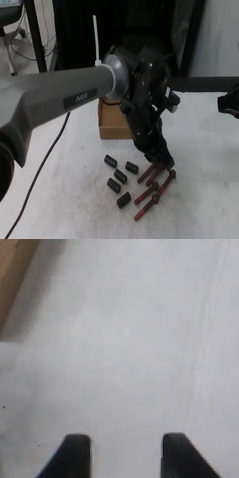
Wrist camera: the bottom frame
In this image, the depth of the cardboard box located at 19,259 is roughly 33.4 centimeters.
The estimated depth of point 39,263 from the camera is 35.6 centimeters.
From the lens, point 130,288 is about 33.7 centimeters away.
The camera is separated from point 184,408 by 30.1 centimeters.
Point 122,365 appears at a camera distance of 31.7 centimeters.
The distance from the camera to point 176,301 is 32.8 centimeters.
The distance of point 122,365 from the cardboard box located at 19,259 is about 11.0 centimeters.
